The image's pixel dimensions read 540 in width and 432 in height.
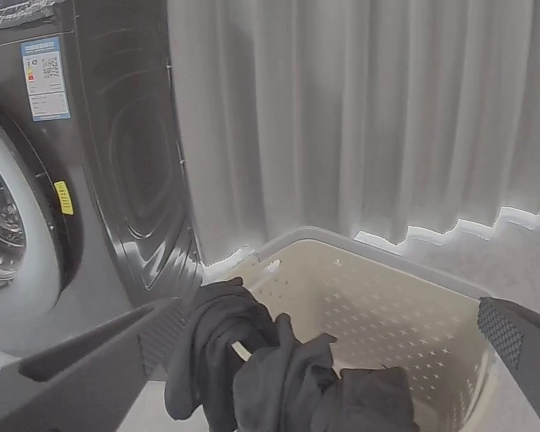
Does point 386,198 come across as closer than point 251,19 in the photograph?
No

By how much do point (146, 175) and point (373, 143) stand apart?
2.078 feet

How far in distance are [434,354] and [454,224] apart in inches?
26.09

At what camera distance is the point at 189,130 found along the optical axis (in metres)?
0.827

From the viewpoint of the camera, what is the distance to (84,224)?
1.624 ft

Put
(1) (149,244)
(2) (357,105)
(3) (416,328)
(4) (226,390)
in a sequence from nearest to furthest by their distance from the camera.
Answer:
(4) (226,390)
(3) (416,328)
(1) (149,244)
(2) (357,105)

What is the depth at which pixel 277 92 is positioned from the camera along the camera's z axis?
81.1 cm

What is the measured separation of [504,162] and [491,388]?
0.897 meters

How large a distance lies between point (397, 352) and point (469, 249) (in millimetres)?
603

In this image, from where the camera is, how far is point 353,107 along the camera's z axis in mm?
807

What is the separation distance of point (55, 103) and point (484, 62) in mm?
1039

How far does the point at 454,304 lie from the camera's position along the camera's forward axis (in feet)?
1.468

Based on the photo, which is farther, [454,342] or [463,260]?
[463,260]

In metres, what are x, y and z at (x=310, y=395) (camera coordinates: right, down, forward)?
(0.037, 0.197, 0.341)

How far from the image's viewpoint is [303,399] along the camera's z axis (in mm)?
340

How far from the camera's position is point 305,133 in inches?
36.20

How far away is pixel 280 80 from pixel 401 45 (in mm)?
344

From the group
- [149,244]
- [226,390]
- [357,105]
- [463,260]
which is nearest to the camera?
[226,390]

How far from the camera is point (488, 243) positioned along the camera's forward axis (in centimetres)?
99.4

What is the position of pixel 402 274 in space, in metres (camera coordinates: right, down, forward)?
(0.207, 0.099, 0.495)

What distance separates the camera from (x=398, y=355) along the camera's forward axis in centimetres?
58.6

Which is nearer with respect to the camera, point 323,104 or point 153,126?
point 153,126

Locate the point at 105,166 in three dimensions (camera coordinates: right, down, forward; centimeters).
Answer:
(-26.2, -6.8, 49.2)
